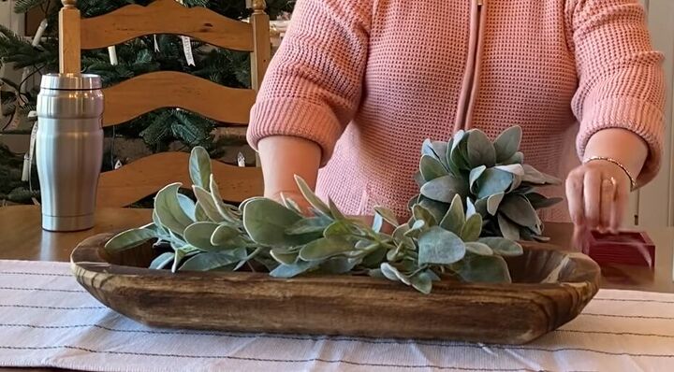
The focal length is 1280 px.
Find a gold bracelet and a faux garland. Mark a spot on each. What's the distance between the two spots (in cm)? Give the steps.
Gold bracelet: at (617, 164), depth ~ 161.4 cm
Faux garland: at (353, 239), depth ~ 122.1 cm
Difference across the image ~ 34.8 cm
Depth difference = 161.4 - 122.1 = 39.3 cm
Total distance = sqrt(difference across the image**2 + depth difference**2) = sqrt(34.8**2 + 39.3**2) = 52.5 cm
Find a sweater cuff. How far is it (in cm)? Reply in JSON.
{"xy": [295, 123], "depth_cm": 173.1}
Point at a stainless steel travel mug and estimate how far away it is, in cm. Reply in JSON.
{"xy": [69, 149], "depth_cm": 171.1}
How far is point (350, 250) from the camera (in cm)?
121.3
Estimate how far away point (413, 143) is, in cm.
191.5
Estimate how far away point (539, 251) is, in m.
1.328
